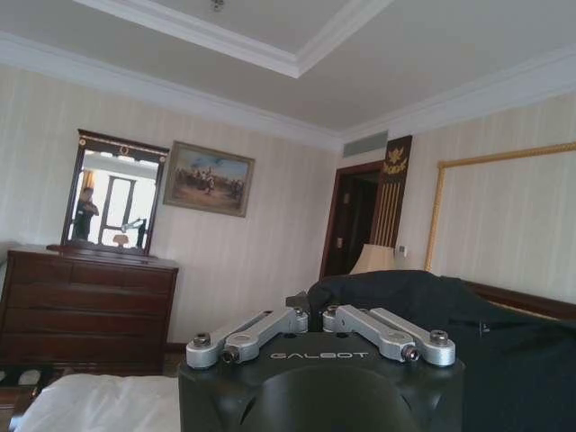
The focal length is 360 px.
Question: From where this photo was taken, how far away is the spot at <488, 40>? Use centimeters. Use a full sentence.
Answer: The spot at <488, 40> has a depth from the camera of 190.0 centimeters.

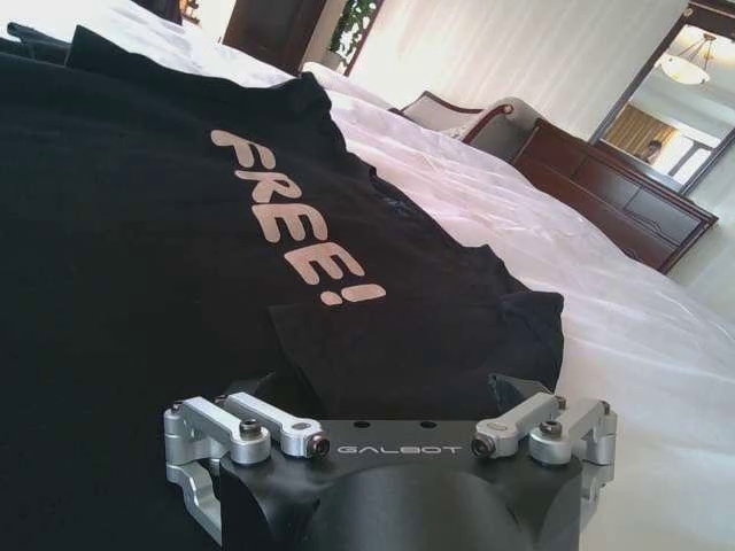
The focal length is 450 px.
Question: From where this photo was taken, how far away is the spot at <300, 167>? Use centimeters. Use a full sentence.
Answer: The spot at <300, 167> has a depth from the camera of 37.8 centimeters.

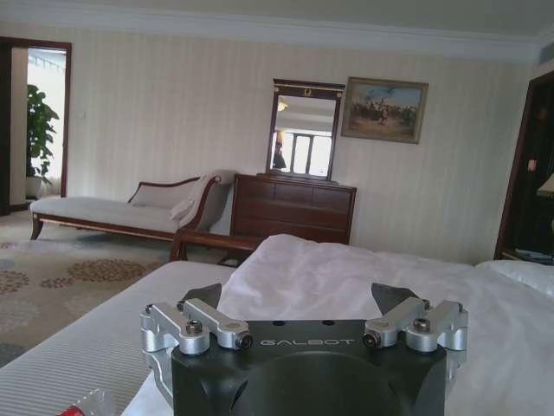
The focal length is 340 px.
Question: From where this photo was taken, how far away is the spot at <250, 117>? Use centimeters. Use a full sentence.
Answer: The spot at <250, 117> has a depth from the camera of 368.1 centimeters.

